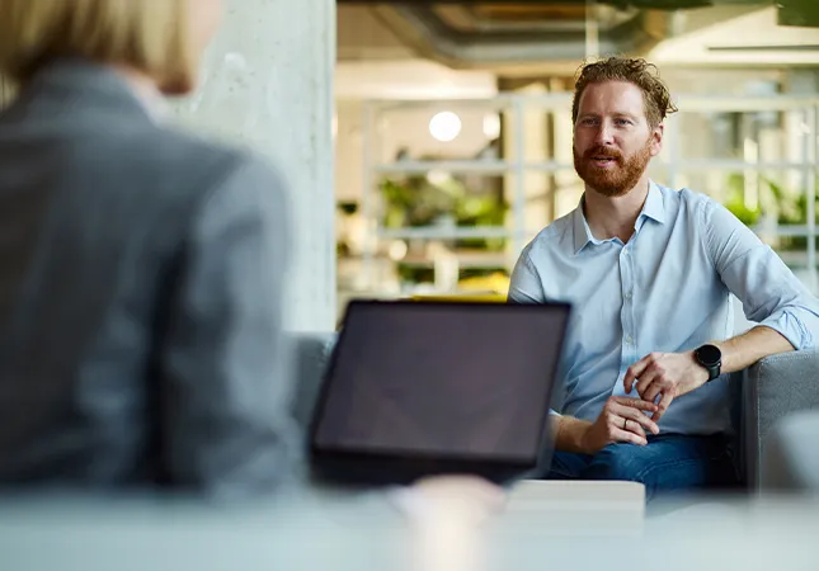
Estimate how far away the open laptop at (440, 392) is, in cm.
202.9
